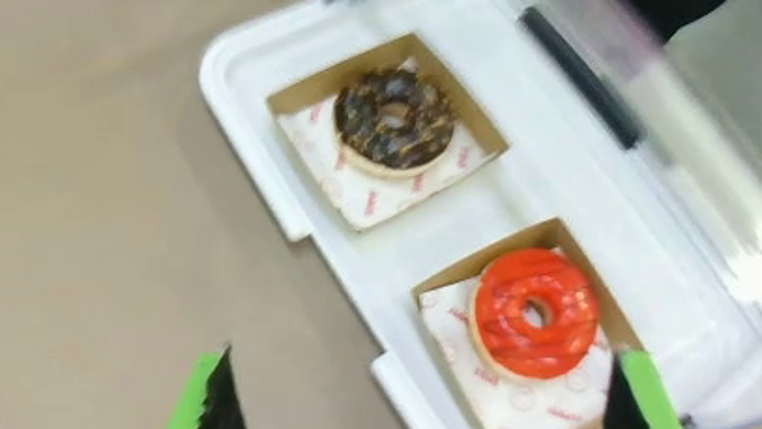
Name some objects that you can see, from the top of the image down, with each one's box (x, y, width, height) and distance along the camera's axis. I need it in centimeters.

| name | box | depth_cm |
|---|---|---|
| cardboard tray | [268, 34, 241, 178] | 52.1 |
| chocolate donut | [333, 67, 122, 109] | 50.8 |
| red frosted donut | [470, 249, 129, 129] | 46.3 |

